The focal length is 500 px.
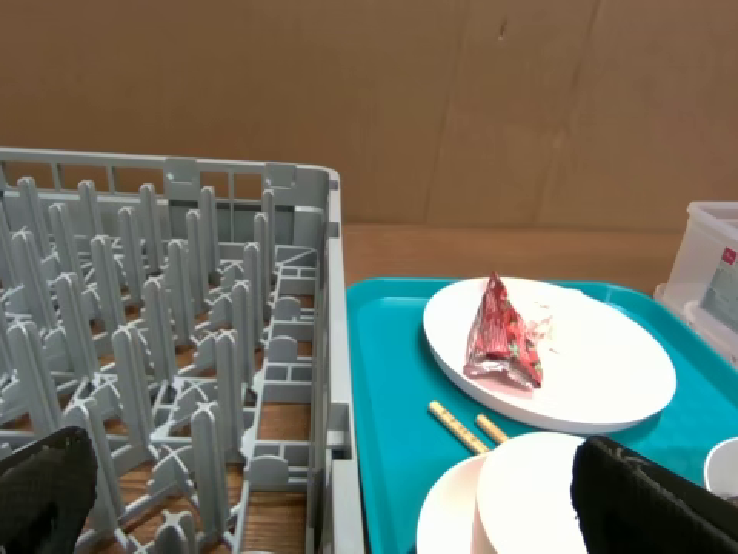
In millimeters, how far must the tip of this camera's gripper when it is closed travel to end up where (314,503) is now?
164

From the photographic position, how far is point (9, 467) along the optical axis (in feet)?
0.229

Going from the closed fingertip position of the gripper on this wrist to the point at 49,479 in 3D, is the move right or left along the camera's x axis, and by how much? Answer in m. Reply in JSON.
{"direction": "left", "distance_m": 0.044}

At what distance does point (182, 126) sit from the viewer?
539mm

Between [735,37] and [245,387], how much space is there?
0.638 m

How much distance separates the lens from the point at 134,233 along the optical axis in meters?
0.405

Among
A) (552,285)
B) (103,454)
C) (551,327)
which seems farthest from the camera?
(552,285)

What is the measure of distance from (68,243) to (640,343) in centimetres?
46.8

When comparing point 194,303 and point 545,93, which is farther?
point 545,93

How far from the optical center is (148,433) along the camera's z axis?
0.904ft

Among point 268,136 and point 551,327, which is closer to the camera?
point 551,327

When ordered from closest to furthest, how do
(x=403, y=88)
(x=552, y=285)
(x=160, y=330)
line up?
(x=160, y=330)
(x=552, y=285)
(x=403, y=88)

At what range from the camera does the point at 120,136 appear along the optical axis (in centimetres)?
53.6

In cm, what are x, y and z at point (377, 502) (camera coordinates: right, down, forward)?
(0.4, 12.3, 27.3)

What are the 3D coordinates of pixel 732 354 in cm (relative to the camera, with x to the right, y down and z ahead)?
(29.9, 6.4, 42.8)

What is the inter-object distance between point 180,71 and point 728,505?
0.562 m

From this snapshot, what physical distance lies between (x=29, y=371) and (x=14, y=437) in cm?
5.6

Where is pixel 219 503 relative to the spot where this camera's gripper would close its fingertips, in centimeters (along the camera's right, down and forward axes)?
(-6.2, 7.1, 13.2)

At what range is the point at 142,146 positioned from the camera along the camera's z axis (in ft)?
1.790

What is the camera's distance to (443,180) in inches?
24.04

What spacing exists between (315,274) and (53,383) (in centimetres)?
23.7

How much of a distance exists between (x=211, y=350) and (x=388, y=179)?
1.101 feet

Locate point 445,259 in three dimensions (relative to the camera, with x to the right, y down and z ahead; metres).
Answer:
(0.082, -0.019, 0.557)

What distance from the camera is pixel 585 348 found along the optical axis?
0.422 metres

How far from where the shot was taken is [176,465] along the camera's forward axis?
0.249 metres

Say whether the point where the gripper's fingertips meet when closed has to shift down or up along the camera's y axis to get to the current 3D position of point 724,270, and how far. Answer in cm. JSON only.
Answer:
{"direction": "up", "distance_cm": 4.0}

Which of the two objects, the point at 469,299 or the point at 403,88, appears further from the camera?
the point at 403,88
